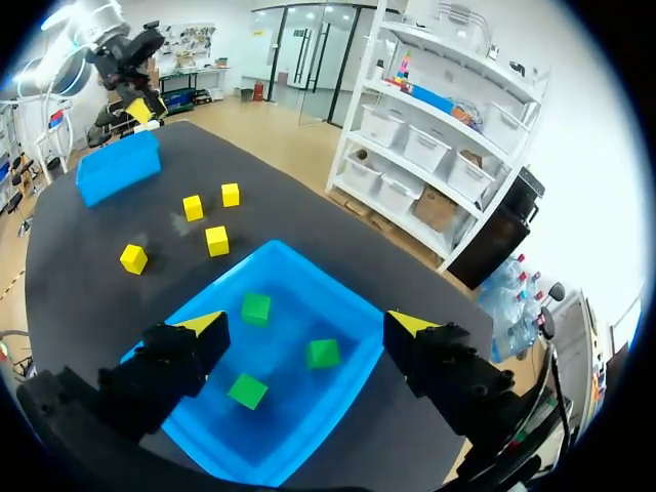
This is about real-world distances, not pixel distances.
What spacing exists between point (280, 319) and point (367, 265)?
0.17 metres

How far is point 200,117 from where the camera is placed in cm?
247.0

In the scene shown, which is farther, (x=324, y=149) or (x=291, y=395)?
(x=324, y=149)

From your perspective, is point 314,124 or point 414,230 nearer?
point 414,230

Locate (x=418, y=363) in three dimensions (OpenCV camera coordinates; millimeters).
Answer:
(39, 47, 65)

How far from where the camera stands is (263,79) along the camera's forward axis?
9.911 feet

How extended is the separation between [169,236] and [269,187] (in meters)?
0.23

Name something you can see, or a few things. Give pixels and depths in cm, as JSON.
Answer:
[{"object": "green cubes", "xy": [323, 354], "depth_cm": 20.7}]

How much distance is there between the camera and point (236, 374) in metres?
0.20

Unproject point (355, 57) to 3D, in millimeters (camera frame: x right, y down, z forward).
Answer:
(560, -2580, 2226)

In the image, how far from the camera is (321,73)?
2522 millimetres

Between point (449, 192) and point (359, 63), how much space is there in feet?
8.20

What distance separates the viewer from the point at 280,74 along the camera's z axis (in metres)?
2.88

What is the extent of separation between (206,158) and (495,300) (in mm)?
1636

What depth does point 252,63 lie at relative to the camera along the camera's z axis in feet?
9.26

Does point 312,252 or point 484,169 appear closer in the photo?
point 312,252

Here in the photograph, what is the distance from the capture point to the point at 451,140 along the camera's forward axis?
1.27 metres

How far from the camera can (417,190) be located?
1.34 m
